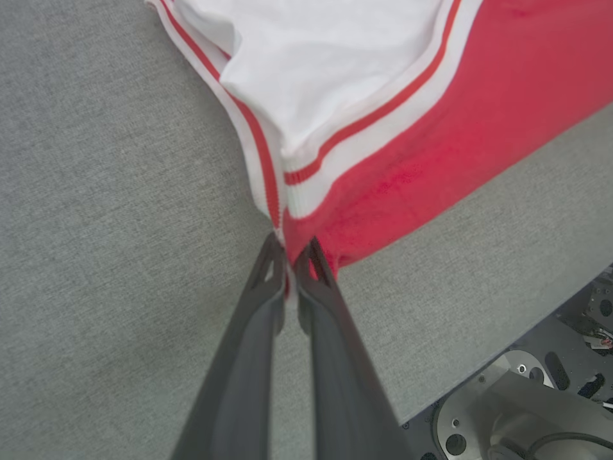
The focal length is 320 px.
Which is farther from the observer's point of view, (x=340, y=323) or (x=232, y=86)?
(x=232, y=86)

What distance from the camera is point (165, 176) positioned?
0.147 m

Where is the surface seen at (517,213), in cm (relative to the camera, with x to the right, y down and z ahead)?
(13.1, -1.1, 20.3)

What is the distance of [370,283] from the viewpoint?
176 mm

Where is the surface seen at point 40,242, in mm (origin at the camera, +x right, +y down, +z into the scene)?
(-123, 6, 133)

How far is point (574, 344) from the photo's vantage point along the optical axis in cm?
45.7

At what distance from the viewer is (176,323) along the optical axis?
149 millimetres

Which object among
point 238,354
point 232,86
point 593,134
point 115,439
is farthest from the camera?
point 593,134

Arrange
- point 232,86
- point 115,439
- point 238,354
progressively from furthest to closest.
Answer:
point 115,439, point 232,86, point 238,354

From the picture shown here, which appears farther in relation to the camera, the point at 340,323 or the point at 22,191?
the point at 22,191

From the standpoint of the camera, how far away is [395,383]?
0.610ft

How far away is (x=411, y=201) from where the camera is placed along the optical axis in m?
0.169

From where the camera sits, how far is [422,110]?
0.494ft

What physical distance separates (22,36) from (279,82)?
133 mm

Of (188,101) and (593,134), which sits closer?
(188,101)

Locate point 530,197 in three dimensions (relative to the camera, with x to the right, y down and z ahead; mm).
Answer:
(141, -21, 205)

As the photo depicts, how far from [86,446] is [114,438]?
0.013 metres

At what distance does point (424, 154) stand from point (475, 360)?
0.433 ft

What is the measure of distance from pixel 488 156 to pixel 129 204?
0.637 ft

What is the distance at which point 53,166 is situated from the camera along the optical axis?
0.135m

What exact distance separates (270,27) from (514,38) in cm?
14.9

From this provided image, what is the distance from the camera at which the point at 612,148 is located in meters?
0.226

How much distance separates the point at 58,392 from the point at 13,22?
182 millimetres
